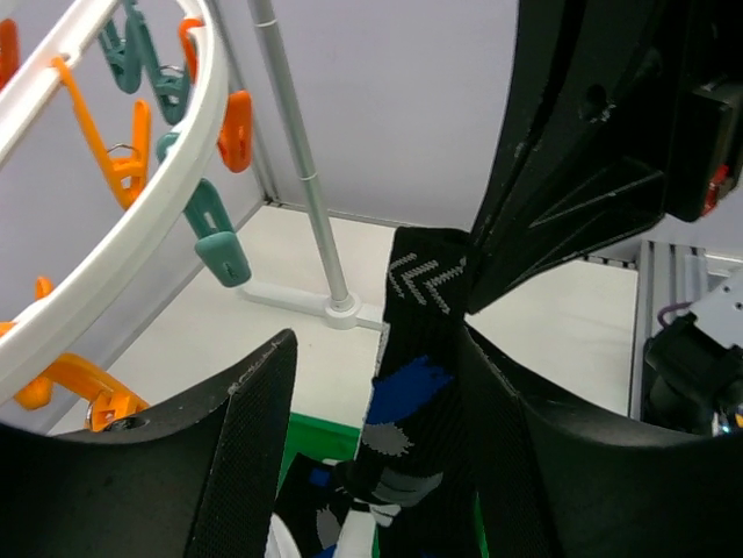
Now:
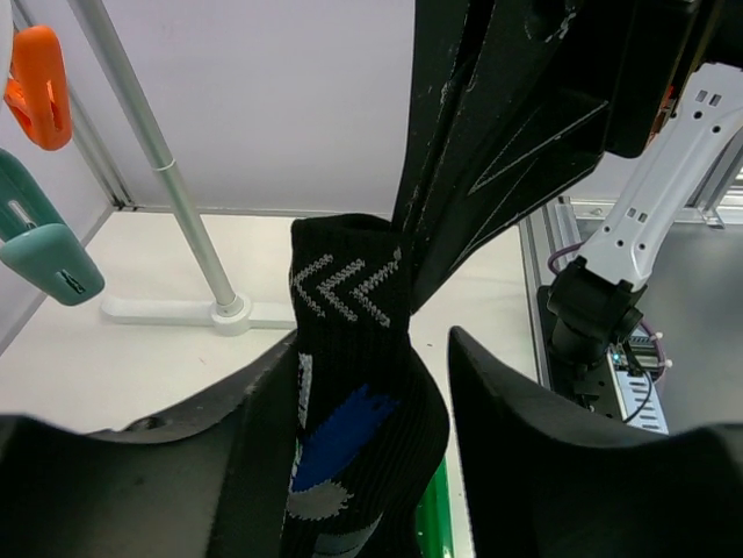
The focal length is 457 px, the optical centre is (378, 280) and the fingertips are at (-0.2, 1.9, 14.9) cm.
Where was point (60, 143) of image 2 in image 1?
[242, 168]
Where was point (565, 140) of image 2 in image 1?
[624, 198]
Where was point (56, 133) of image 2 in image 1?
[240, 161]
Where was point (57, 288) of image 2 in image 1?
[221, 274]
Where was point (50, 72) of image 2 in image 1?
[243, 120]
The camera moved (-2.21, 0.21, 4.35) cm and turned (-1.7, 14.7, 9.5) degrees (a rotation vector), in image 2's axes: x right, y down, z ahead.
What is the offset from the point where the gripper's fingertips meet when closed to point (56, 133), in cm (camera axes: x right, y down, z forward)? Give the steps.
In image 1: (240, 161)
Lens distortion: small
Without the rotation = (240, 161) rotated by (1.7, -14.7, -9.5) degrees = (74, 168)
Shift in y = 168 - 133 = 35 px
Pixels from centre = 168 - 280 = -112 px
Depth = (focal length · move down - pixels from centre · move ahead) / shift = (457 · 0.21 - (-112) · 4.35) / 35 = (95.97 - (-487.2)) / 35 = 583.17 / 35 = 16.7 cm
Right of the camera ≈ -11.9 cm
Down from the camera ≈ -5.5 cm
From the fingertips = (right, down, depth) - fingertips = (-11.9, -5.5, 16.7) - (-0.2, 1.9, 14.9) = (-11.7, -7.4, 1.8) cm
Between the fingers? no
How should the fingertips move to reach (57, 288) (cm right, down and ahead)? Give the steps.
In image 1: (221, 274)
Lens distortion: small, but the shift is too small to rely on once the turn is undone
Estimated depth ≈ 13.0 cm
Right of the camera ≈ -9.3 cm
Down from the camera ≈ 0.2 cm
From the fingertips = (right, down, depth) - fingertips = (-9.3, 0.2, 13.0) - (-0.2, 1.9, 14.9) = (-9.1, -1.7, -1.9) cm
Between the fingers? no
